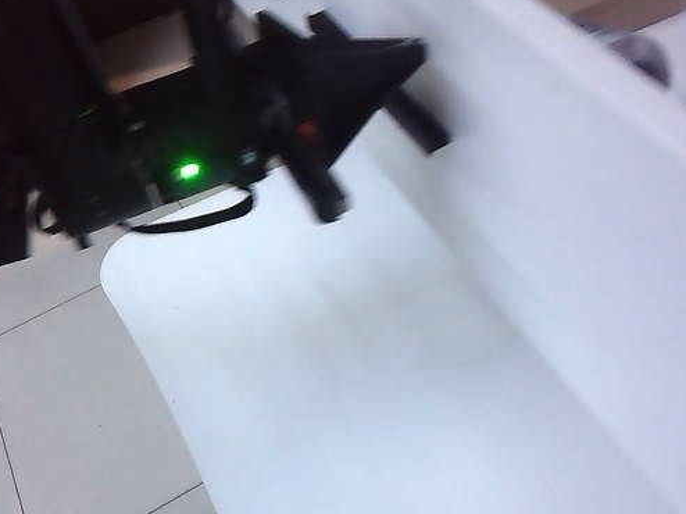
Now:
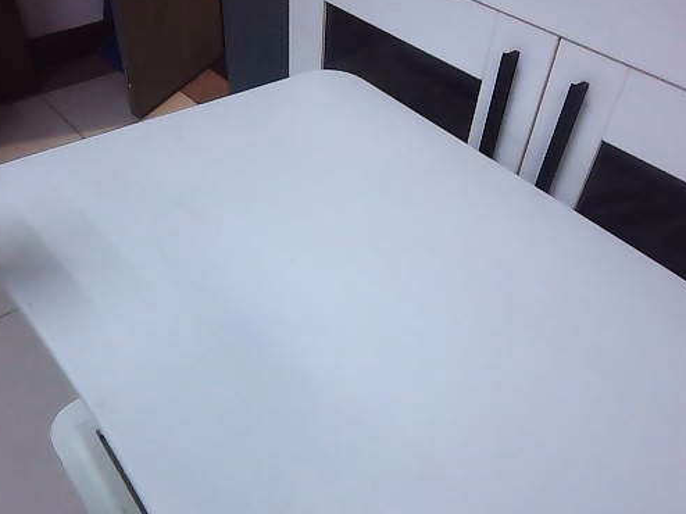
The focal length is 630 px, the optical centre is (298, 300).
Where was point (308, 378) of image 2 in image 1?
out of view
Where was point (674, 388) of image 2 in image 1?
out of view
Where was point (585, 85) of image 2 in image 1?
out of view
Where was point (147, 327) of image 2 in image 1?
[274, 435]
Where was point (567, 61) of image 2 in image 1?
out of view
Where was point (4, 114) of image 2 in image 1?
[167, 28]
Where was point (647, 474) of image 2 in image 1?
out of view
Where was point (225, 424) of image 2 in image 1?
out of view
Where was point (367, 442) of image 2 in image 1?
out of view
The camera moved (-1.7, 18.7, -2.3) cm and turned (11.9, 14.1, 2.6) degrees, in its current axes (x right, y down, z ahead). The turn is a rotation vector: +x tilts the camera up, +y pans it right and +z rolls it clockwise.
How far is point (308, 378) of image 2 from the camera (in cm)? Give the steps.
In image 1: out of view, so can't triangulate
Estimated depth ≈ 43.5 cm
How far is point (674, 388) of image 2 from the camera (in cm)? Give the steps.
In image 1: out of view, so can't triangulate
Estimated depth ≈ 44.0 cm
